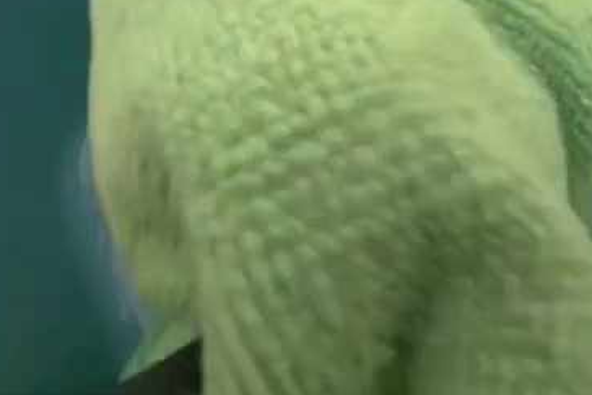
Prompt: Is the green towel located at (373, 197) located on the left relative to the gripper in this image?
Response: yes

